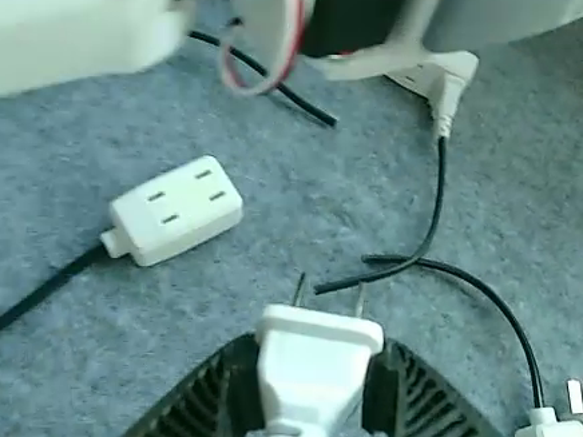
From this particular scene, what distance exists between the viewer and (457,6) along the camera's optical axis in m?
0.124

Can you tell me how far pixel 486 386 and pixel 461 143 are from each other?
0.430 feet

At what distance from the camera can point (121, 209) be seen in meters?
0.248

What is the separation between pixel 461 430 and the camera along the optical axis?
3.65 inches

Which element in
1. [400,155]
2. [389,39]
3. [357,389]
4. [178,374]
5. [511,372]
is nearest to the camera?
[357,389]

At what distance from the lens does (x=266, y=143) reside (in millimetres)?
294

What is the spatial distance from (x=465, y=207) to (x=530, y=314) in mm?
62

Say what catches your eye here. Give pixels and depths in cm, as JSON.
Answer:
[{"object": "spare plug", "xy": [447, 82], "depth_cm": 32.0}, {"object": "white plug", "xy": [306, 421], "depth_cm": 10.8}, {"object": "grey worktop", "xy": [18, 424], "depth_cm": 22.0}]

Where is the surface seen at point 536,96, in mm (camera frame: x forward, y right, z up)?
(350, 146, 73)

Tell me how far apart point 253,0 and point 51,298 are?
0.163m

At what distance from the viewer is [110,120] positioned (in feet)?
0.925

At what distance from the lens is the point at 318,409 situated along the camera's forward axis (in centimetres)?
11.0

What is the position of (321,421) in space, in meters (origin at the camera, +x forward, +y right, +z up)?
(0.108, 0.005, -0.037)

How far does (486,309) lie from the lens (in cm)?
27.8

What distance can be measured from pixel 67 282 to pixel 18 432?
57 millimetres

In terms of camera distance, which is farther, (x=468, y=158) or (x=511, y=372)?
(x=468, y=158)

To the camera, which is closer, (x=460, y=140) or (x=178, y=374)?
(x=178, y=374)

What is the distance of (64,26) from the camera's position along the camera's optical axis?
10.5 centimetres
